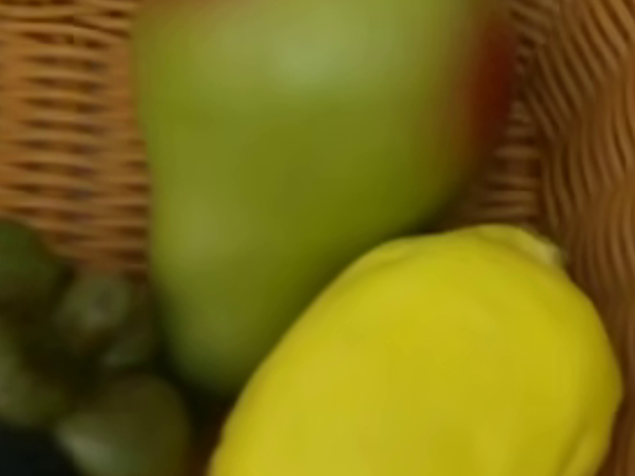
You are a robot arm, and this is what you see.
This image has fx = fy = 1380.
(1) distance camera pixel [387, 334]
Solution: 240 mm
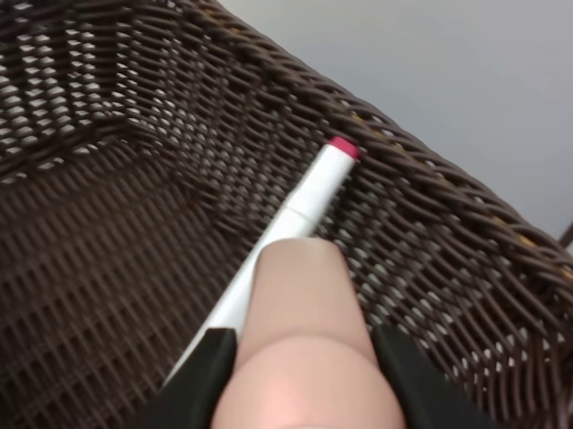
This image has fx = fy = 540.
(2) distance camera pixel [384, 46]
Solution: 312 mm
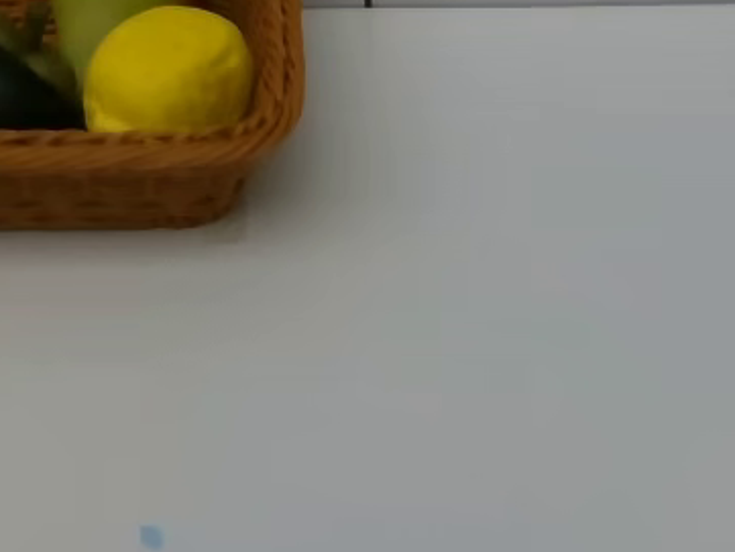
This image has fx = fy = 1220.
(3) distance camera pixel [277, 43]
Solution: 544 mm
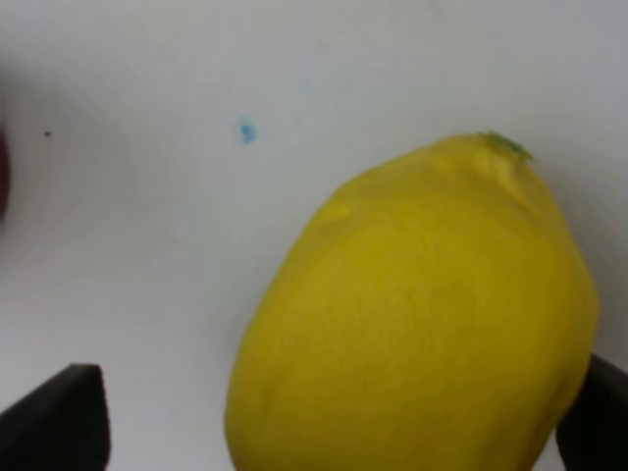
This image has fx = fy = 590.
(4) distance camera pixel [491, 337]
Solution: 94 mm
